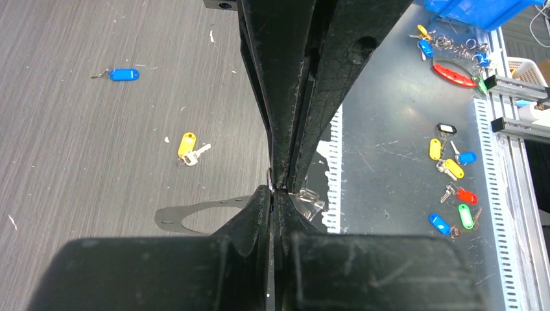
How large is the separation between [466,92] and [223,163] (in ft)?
1.95

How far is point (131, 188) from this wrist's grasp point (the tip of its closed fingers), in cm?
37.5

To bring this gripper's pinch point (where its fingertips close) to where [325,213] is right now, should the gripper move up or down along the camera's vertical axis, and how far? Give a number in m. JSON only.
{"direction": "down", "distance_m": 0.082}

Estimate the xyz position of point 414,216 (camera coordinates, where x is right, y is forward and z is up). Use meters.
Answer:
(0.267, 0.536, -0.114)

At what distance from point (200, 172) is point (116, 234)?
6.20 inches

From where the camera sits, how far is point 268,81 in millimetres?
94

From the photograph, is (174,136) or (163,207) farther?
(174,136)

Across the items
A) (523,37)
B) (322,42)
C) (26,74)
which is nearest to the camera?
(322,42)

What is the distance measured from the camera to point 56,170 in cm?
43.1

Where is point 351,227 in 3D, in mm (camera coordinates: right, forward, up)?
(138, 504, -125)

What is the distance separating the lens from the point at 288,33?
8.0 cm

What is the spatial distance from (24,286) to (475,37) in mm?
1050

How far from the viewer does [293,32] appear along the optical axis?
80 mm

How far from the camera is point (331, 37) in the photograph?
0.269ft

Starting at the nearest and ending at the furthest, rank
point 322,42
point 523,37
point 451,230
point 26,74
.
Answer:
1. point 322,42
2. point 26,74
3. point 451,230
4. point 523,37

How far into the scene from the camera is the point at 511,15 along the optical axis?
686mm

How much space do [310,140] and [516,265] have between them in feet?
2.23

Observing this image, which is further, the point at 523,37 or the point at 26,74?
the point at 523,37

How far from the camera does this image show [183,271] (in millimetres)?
32

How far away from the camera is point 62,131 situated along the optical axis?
450 millimetres

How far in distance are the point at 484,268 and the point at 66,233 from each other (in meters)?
0.73

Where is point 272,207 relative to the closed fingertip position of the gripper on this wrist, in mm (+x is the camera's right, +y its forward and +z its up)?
(2, -35, -2)

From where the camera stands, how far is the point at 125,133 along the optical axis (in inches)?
18.49

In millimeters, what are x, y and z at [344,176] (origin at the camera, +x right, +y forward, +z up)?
(131, 530, -36)

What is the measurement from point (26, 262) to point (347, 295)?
0.52m

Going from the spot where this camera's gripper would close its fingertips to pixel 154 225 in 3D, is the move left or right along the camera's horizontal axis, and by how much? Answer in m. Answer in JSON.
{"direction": "left", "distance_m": 0.186}

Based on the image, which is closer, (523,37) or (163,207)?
(163,207)
